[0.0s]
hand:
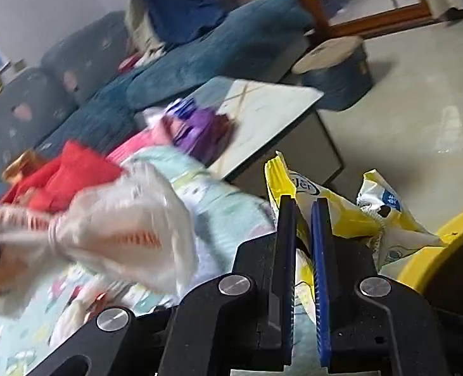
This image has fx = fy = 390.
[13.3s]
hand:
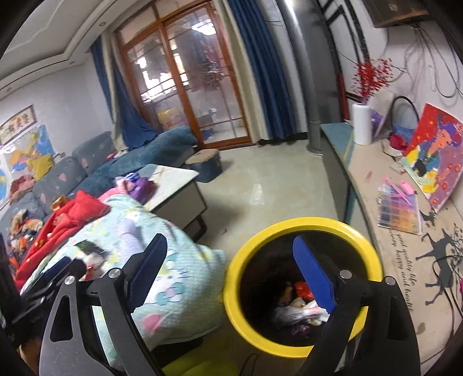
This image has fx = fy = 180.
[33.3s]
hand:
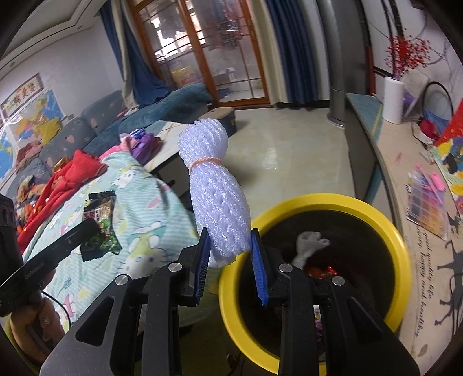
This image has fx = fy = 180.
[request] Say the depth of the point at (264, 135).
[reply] 1.47 meters.
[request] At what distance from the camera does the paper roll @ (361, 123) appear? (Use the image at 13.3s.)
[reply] 0.61 meters.
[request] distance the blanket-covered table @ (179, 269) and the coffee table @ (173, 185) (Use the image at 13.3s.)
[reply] 0.69 meters.
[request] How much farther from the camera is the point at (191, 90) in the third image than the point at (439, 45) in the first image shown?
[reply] 0.25 meters.
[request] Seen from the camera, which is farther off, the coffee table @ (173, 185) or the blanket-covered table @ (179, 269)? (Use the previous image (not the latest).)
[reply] The coffee table.
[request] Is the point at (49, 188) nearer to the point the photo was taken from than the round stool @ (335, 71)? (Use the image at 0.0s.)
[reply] Yes.
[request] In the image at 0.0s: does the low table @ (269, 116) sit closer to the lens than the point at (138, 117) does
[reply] Yes.
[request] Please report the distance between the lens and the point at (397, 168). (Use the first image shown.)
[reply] 1.19 meters.
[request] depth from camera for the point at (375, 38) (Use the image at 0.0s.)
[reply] 2.07 meters.
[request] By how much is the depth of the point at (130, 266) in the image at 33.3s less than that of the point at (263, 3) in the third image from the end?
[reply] 1.93 meters.
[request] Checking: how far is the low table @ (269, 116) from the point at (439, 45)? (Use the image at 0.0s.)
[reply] 1.22 meters.
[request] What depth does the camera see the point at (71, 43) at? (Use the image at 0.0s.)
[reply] 2.85 meters.
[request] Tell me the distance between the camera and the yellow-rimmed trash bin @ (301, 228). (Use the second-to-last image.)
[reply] 0.34 meters.
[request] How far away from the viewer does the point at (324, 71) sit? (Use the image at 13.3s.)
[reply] 1.13 meters.
